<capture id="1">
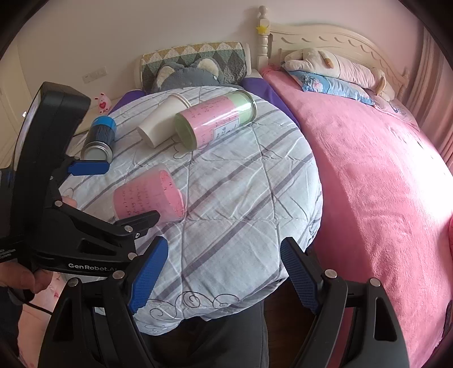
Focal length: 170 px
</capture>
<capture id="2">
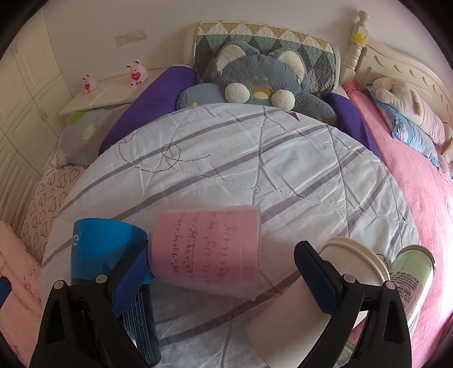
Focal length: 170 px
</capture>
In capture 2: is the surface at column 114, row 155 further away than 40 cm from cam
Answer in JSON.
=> {"estimate": false}
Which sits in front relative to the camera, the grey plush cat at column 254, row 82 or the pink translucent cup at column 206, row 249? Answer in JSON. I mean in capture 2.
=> {"estimate": "pink translucent cup"}
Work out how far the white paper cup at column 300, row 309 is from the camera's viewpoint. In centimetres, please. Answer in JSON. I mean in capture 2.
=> {"estimate_cm": 8.1}
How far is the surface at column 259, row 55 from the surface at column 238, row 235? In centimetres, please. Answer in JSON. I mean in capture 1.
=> {"estimate_cm": 126.5}
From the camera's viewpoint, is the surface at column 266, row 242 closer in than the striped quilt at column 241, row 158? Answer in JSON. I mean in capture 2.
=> {"estimate": true}
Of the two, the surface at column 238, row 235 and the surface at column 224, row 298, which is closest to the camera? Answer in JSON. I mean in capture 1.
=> {"estimate": "surface at column 224, row 298"}
